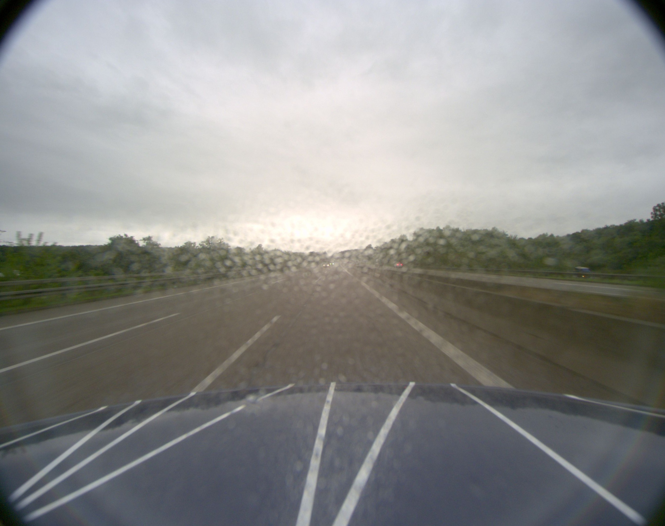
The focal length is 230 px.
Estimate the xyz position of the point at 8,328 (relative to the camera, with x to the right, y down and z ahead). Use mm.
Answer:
(-10016, 1928, 7200)

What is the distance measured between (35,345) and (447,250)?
78542 millimetres

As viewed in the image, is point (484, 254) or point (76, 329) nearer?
point (76, 329)

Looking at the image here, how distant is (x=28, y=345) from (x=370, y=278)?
61.7ft

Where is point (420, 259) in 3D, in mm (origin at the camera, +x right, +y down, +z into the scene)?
(26566, -1908, 71477)

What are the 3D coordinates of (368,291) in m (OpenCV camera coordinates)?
(1.87, 1.38, 12.61)

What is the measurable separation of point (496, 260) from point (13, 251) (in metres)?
87.0

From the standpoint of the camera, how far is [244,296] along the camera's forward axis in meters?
12.7

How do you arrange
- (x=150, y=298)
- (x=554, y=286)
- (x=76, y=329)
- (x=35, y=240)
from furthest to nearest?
(x=35, y=240), (x=554, y=286), (x=150, y=298), (x=76, y=329)

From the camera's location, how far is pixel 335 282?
751 inches

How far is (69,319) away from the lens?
8189 mm

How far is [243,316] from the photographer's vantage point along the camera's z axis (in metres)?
7.66

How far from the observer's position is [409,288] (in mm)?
10738

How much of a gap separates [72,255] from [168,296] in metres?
95.9

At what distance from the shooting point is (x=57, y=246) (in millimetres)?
19324

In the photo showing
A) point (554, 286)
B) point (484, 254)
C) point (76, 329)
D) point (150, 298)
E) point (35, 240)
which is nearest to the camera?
point (76, 329)

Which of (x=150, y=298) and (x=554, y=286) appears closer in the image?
(x=150, y=298)

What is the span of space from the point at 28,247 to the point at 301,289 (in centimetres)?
2300

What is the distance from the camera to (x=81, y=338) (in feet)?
19.6

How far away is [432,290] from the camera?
7902 millimetres

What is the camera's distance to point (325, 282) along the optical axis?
18926mm

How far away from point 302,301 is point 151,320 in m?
5.24

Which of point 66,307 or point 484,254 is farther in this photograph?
point 484,254
